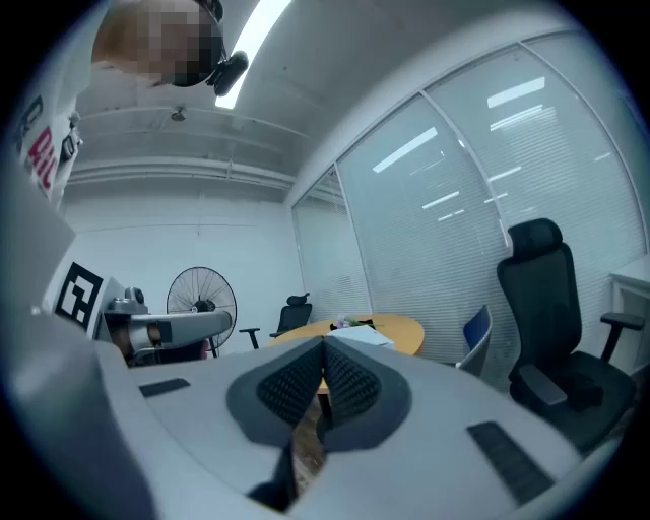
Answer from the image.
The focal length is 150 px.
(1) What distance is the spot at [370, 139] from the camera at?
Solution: In camera coordinates, the spot at [370, 139] has a depth of 1.19 m.
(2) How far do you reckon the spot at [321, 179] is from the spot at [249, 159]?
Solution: The distance from the spot at [321, 179] to the spot at [249, 159] is 1.46 m.
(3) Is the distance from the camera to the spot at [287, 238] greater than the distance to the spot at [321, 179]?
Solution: yes
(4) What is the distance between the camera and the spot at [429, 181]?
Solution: The distance between the lens and the spot at [429, 181] is 0.88 m.
